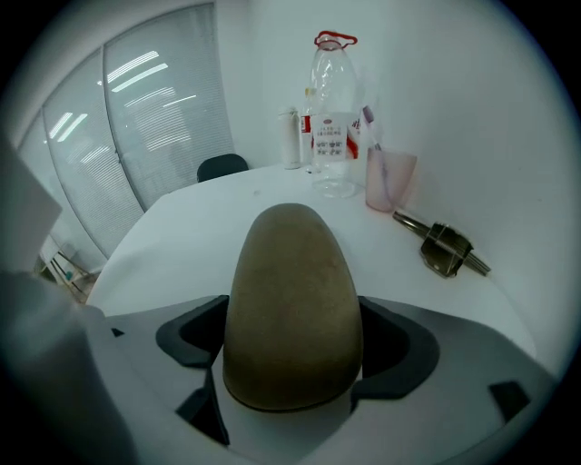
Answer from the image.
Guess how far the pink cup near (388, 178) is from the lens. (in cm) 20.0 centimetres
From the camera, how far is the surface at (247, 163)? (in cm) 119.2 centimetres
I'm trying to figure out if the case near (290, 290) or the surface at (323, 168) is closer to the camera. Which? the case near (290, 290)
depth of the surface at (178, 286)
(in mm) 136 millimetres
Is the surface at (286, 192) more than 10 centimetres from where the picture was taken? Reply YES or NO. YES
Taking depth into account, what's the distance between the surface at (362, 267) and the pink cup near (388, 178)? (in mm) 170 millimetres
